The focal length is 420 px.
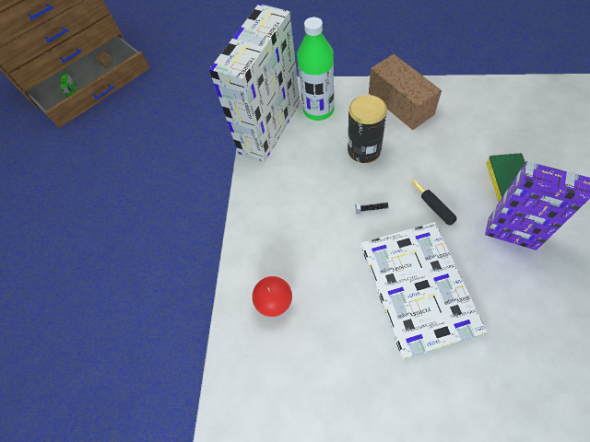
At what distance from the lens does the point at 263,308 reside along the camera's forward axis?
25.46 inches

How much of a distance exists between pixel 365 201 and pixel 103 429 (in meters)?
1.162

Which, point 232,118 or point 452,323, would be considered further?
point 232,118

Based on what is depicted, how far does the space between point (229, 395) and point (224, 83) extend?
481mm

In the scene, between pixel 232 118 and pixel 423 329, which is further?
pixel 232 118

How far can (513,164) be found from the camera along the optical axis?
2.460ft

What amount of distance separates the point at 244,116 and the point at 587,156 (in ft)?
2.130

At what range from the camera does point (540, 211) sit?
60.4 centimetres

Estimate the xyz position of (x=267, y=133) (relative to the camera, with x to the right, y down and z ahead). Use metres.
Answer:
(-0.050, -0.166, 0.796)

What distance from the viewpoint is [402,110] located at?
82.7cm

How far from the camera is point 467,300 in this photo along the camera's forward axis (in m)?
0.654

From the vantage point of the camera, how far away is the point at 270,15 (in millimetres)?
705

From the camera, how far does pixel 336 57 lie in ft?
6.678

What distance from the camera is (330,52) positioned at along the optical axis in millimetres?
747

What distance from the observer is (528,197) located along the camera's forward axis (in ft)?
1.931

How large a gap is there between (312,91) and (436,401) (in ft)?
1.886

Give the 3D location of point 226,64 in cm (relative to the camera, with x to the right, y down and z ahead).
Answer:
(-10.5, -24.2, 65.8)

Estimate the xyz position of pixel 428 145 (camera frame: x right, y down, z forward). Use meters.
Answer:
(0.264, -0.151, 0.817)

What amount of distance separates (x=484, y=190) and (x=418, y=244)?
17.9cm

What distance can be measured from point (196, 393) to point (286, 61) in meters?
1.089
